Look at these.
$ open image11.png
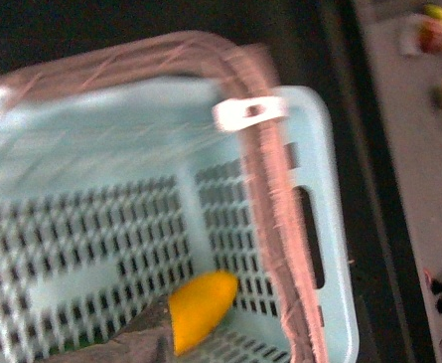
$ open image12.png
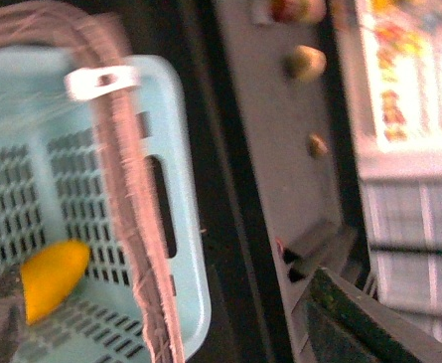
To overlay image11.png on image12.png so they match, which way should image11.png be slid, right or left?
left
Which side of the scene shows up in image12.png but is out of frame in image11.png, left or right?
right
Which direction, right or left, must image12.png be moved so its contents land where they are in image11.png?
right
